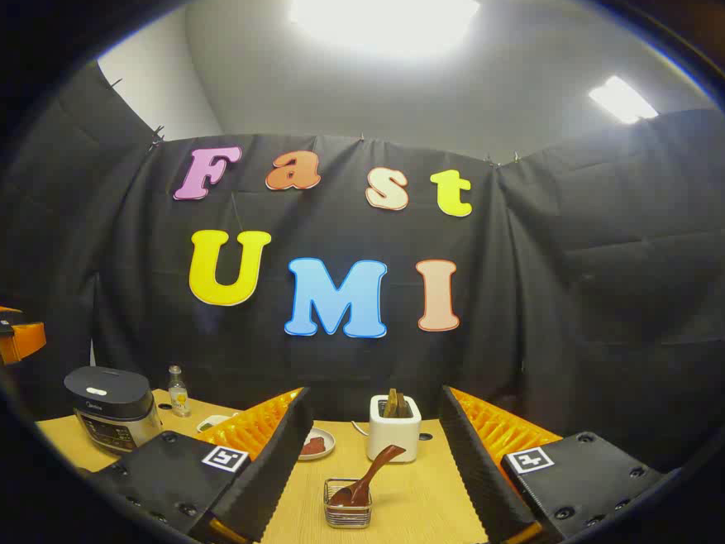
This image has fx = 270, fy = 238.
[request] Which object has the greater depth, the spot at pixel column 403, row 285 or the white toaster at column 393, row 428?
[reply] the spot at pixel column 403, row 285
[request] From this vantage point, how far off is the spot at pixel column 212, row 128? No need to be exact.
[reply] 218 centimetres
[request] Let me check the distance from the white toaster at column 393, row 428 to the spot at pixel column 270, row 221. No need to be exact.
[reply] 92 centimetres
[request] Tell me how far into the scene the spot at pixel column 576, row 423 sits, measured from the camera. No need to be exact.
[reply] 54 centimetres
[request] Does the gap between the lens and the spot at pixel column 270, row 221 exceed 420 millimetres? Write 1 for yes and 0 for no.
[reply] 1
